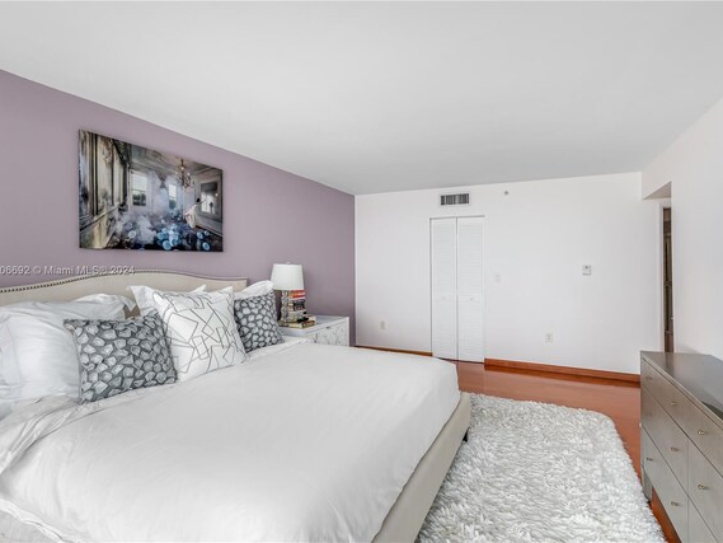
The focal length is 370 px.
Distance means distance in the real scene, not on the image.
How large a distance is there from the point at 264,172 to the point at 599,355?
424 cm

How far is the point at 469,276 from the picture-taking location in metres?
4.89

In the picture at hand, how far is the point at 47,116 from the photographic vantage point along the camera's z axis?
7.32 feet

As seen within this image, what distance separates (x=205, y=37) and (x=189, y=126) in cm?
127

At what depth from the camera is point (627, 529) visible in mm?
1725

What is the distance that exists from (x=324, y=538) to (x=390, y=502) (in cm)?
45

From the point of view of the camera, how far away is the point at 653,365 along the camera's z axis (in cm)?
194

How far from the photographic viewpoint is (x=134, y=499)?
1139 mm

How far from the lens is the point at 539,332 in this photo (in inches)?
176

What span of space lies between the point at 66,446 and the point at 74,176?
169 centimetres

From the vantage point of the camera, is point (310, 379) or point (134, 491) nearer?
point (134, 491)

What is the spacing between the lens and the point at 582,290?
4.23m

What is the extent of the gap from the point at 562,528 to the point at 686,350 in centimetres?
177

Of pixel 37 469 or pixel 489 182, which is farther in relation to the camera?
pixel 489 182

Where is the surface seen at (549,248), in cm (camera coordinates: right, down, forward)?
(228, -28, 438)

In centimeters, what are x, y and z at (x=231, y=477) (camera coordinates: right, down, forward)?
(-39, 63, 115)

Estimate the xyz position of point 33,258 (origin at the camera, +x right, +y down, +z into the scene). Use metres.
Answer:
(-1.84, -0.07, 2.18)

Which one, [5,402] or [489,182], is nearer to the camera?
[5,402]

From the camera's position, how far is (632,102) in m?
2.28

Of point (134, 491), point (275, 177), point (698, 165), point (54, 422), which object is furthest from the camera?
point (275, 177)

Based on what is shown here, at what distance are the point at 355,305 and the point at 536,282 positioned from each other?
8.30 ft

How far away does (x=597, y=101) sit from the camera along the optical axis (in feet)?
7.45

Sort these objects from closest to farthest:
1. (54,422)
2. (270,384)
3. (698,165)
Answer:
1. (54,422)
2. (270,384)
3. (698,165)
